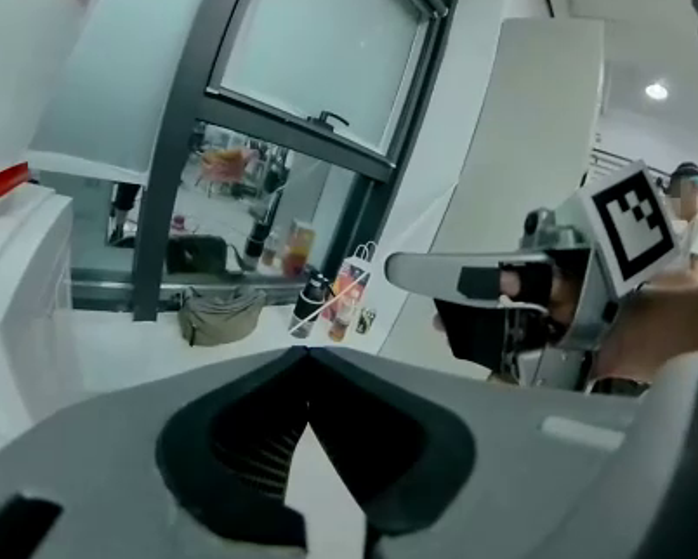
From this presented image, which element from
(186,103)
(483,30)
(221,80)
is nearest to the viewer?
(186,103)

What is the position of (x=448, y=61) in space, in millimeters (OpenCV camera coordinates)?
(490, -931, 896)

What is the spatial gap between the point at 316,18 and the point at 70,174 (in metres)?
0.924

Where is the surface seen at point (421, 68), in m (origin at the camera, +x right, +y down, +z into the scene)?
(0.358, -0.904, 0.918)

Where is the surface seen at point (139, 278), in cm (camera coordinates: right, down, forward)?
(-58.3, 2.4, 60.5)

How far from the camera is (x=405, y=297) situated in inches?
46.16

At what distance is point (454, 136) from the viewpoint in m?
0.947

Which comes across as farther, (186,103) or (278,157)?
(278,157)

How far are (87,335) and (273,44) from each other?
3.344 ft

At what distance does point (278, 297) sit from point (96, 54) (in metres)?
1.046

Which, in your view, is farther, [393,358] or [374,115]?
[393,358]

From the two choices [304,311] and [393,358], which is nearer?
[304,311]

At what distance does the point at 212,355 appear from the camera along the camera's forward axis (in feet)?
2.372

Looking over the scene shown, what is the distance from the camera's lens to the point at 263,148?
0.848m

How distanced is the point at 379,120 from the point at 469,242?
62.5cm

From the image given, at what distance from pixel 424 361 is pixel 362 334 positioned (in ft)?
0.939

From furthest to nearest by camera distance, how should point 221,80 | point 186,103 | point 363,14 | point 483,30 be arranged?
1. point 483,30
2. point 363,14
3. point 221,80
4. point 186,103

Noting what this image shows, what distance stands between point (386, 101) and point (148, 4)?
0.944m

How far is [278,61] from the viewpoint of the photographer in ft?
1.957

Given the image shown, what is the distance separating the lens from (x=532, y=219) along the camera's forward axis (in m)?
0.188

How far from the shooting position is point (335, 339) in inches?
41.86

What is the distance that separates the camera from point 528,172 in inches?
31.20

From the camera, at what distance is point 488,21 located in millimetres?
738
